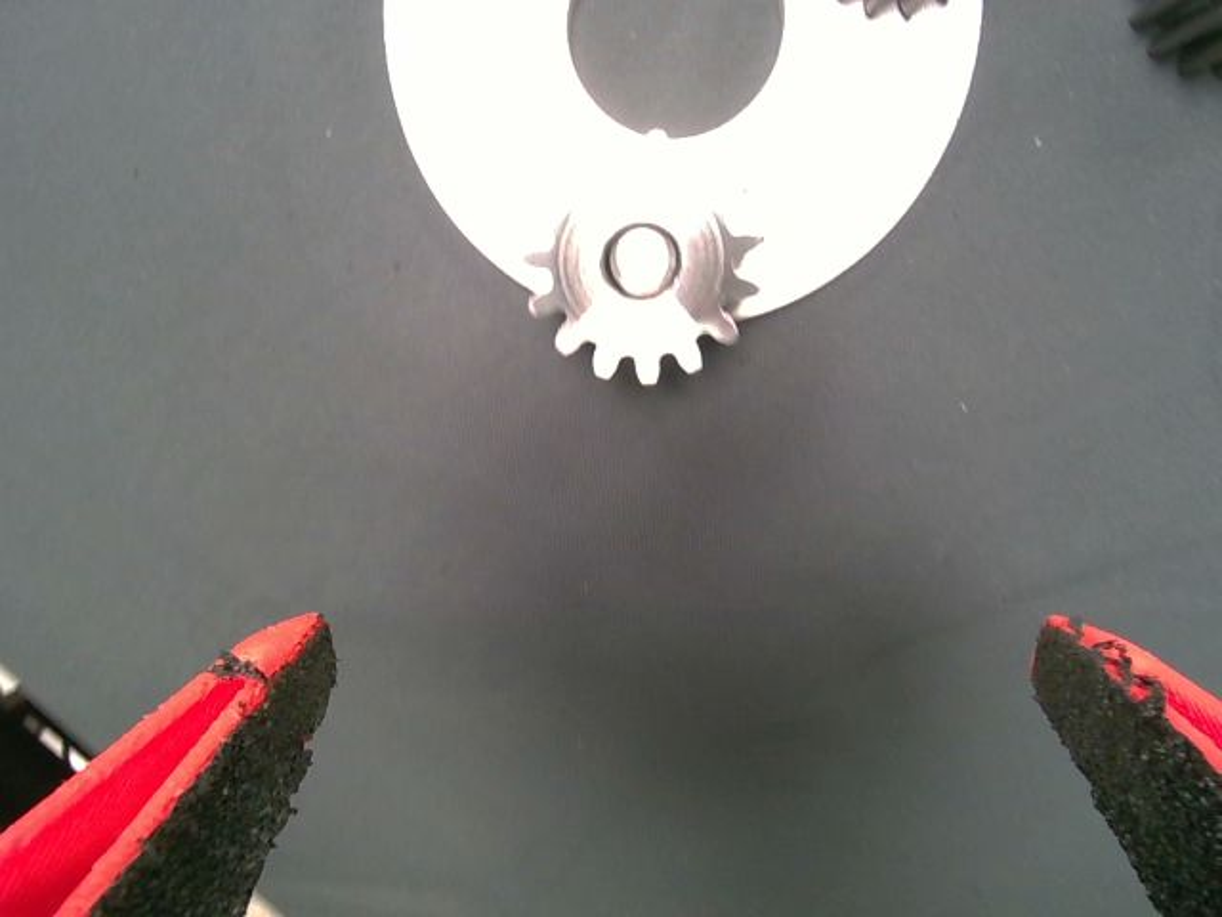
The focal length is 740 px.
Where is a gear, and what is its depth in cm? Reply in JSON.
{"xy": [646, 285], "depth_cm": 15.2}
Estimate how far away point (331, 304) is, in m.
0.191
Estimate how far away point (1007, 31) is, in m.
0.167
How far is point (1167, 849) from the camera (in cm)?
7.4
